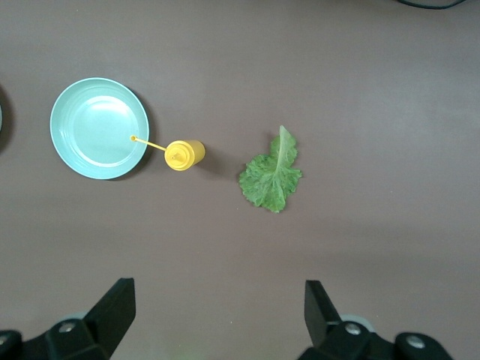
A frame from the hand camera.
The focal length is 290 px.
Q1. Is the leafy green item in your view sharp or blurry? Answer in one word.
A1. Sharp

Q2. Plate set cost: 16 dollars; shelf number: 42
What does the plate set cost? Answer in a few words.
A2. 16 dollars

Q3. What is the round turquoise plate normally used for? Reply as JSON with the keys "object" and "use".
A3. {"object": "plate", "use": "serving food"}

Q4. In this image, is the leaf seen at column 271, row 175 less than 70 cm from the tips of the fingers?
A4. yes

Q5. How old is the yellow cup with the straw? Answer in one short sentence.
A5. I can't tell its age from the photo.

